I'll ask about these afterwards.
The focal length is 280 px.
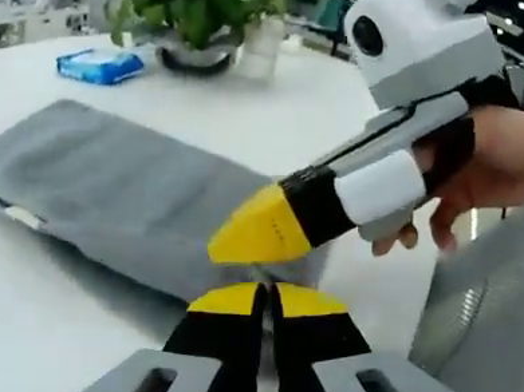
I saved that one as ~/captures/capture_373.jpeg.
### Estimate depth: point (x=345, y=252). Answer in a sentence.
Measured from the camera, point (x=345, y=252) is 234 mm away.

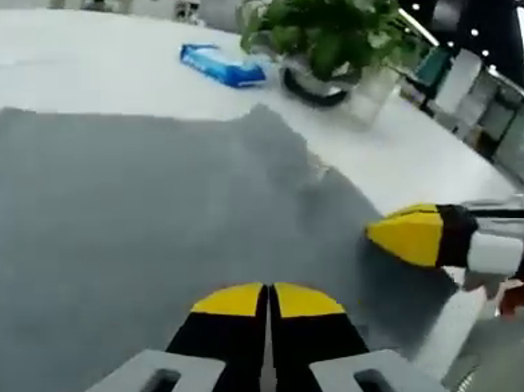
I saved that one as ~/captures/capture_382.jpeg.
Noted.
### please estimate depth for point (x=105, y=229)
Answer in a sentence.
From where the picture was taken, point (x=105, y=229) is about 177 mm away.

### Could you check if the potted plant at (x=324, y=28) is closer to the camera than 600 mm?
Yes.

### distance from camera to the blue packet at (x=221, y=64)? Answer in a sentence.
As far as I can tell, the blue packet at (x=221, y=64) is 489 mm from the camera.

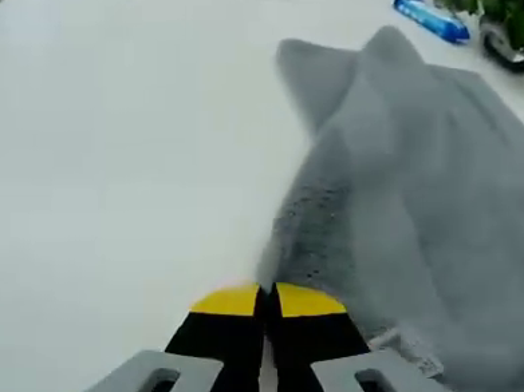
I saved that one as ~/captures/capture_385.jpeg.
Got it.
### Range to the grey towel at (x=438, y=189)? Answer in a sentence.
The depth of the grey towel at (x=438, y=189) is 159 mm.

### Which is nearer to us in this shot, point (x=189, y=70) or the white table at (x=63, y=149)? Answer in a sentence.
Looking at point (x=189, y=70) and the white table at (x=63, y=149), what sits nearer the lens is the white table at (x=63, y=149).

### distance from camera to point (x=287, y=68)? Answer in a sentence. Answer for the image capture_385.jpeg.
The camera's distance to point (x=287, y=68) comes out to 237 mm.

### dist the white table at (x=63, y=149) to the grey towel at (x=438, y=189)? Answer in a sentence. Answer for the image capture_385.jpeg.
The actual distance between the white table at (x=63, y=149) and the grey towel at (x=438, y=189) is close to 250 mm.

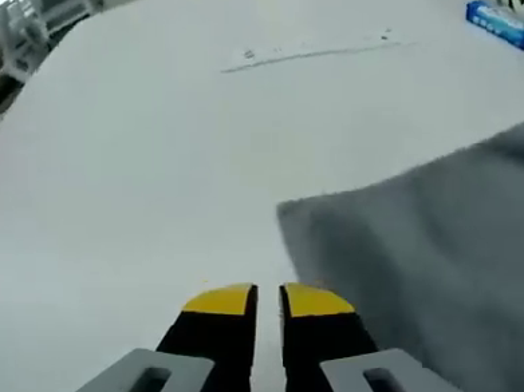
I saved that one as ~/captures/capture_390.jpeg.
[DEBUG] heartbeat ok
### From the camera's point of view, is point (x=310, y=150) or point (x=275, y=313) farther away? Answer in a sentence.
Looking at point (x=275, y=313) and point (x=310, y=150), the one further back is point (x=310, y=150).

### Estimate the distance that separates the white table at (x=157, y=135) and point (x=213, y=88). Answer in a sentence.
The white table at (x=157, y=135) and point (x=213, y=88) are 88 mm apart.

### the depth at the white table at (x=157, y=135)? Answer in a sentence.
In this image, the depth of the white table at (x=157, y=135) is roughly 274 mm.

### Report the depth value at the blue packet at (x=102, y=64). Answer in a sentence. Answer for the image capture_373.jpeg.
Measured from the camera, the blue packet at (x=102, y=64) is 402 mm away.

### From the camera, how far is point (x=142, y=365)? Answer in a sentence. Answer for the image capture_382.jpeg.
Along the camera's viewing axis, point (x=142, y=365) is 58 mm out.

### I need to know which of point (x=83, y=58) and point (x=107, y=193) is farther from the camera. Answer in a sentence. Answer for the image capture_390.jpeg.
Of point (x=83, y=58) and point (x=107, y=193), the more remote from the camera is point (x=83, y=58).

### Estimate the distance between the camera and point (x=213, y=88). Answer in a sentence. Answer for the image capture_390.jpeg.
Measured from the camera, point (x=213, y=88) is 308 mm away.

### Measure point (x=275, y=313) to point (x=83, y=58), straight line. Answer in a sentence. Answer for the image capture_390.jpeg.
Taking depth into account, point (x=275, y=313) and point (x=83, y=58) are 588 mm apart.

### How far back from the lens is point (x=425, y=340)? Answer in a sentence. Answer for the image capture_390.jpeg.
The range from the camera to point (x=425, y=340) is 140 mm.

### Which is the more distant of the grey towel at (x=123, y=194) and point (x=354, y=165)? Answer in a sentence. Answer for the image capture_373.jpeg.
Measured from the camera, the farther of the grey towel at (x=123, y=194) and point (x=354, y=165) is the grey towel at (x=123, y=194).

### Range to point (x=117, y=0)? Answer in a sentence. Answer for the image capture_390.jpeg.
The depth of point (x=117, y=0) is 1692 mm.

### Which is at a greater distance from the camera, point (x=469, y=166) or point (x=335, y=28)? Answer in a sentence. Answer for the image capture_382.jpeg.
Between point (x=469, y=166) and point (x=335, y=28), the one lying at greater depth is point (x=469, y=166).

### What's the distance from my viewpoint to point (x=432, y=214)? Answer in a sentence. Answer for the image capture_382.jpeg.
The image puts point (x=432, y=214) at a depth of 148 mm.

